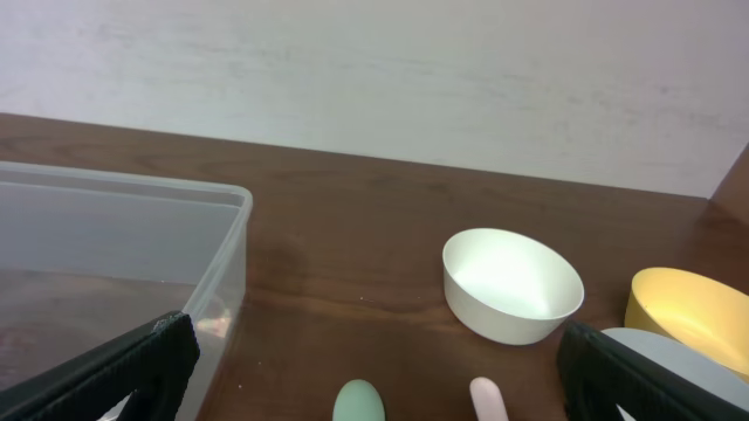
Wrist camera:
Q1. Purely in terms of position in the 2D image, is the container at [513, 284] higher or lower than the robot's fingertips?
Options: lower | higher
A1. higher

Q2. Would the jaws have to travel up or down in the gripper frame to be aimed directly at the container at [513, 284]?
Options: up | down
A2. down

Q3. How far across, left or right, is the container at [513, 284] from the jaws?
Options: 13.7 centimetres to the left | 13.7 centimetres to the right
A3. 13.7 centimetres to the right

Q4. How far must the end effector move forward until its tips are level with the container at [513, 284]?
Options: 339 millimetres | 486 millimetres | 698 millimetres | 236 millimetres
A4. 236 millimetres

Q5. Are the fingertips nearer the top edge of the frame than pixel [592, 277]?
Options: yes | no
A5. no

